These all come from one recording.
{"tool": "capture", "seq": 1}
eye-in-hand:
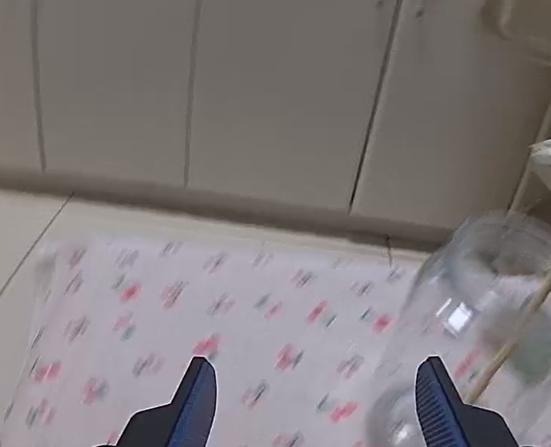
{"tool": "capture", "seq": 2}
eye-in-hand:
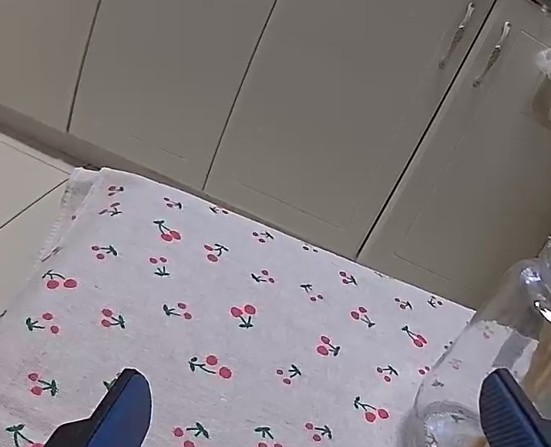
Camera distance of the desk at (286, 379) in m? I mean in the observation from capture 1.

~0.254 m

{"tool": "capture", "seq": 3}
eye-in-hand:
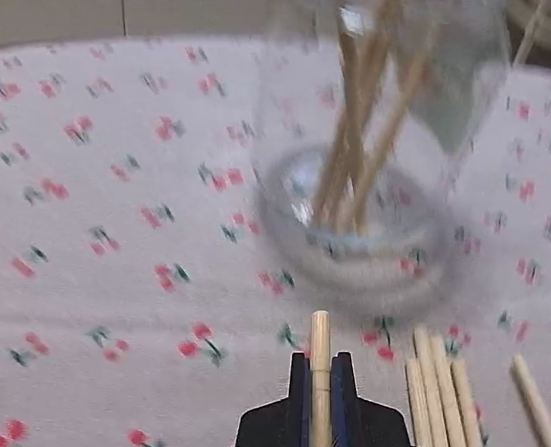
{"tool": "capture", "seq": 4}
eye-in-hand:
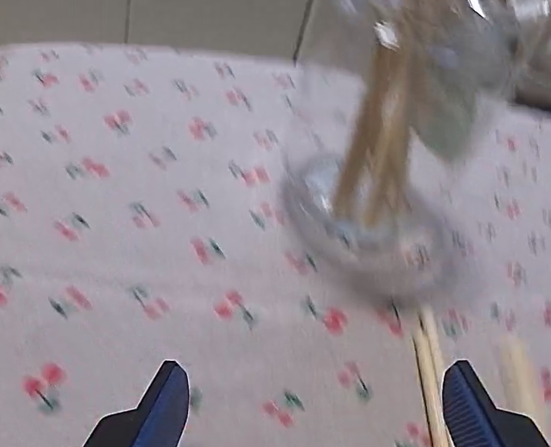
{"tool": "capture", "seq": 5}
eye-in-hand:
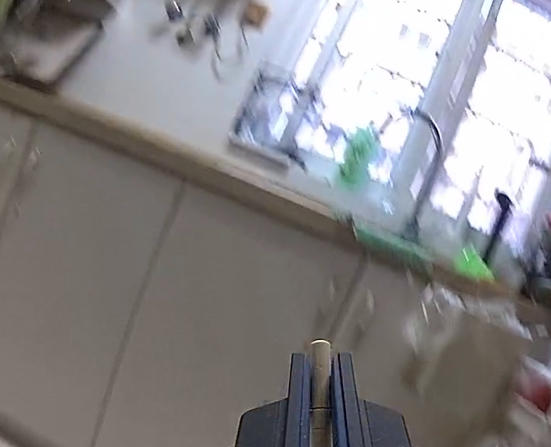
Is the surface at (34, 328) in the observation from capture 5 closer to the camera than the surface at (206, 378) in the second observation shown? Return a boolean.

false

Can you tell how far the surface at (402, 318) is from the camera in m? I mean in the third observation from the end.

~0.176 m

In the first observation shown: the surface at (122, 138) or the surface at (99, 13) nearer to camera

the surface at (99, 13)

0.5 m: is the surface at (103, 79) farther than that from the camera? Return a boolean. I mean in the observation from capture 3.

false

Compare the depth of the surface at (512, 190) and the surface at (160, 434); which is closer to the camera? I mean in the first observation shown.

the surface at (160, 434)

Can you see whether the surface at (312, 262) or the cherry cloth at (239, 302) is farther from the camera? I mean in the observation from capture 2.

the surface at (312, 262)

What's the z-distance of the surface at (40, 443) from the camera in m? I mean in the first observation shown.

~0.196 m

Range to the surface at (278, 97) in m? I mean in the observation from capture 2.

~0.937 m

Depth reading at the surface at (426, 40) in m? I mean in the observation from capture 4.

~0.154 m

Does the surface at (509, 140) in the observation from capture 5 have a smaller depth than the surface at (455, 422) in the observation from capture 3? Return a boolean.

false

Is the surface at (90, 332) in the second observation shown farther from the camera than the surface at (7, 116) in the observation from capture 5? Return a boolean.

false

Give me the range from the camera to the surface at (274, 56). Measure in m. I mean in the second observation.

~0.901 m

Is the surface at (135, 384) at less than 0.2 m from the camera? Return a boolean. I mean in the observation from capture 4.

true

